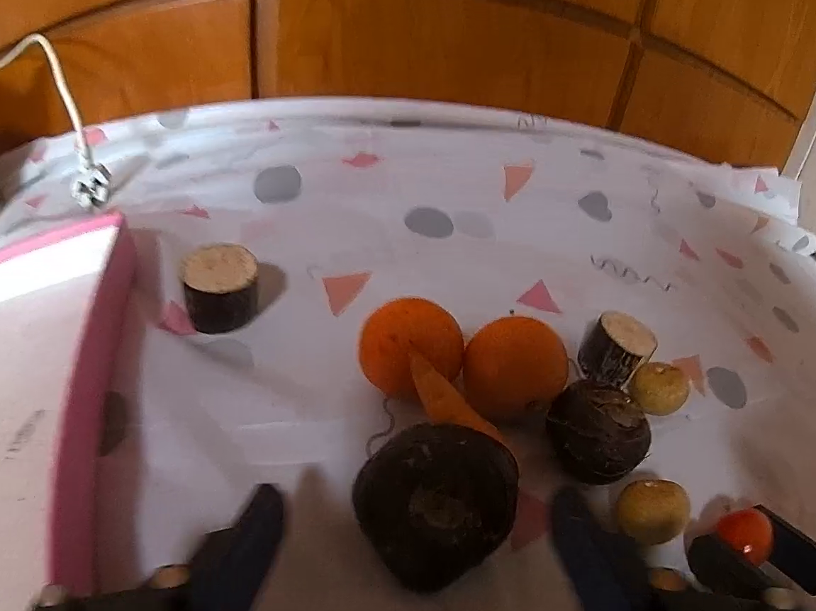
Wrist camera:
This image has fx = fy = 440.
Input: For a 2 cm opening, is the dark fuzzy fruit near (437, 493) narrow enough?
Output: no
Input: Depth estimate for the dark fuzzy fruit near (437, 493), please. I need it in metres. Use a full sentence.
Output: From the viewpoint of this photo, the dark fuzzy fruit near (437, 493) is 0.117 m away.
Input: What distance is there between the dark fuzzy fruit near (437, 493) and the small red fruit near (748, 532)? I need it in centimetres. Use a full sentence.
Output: The actual distance between the dark fuzzy fruit near (437, 493) and the small red fruit near (748, 532) is close to 12.2 cm.
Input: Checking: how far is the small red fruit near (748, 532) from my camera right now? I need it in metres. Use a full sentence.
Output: The small red fruit near (748, 532) has a depth from the camera of 0.120 m.
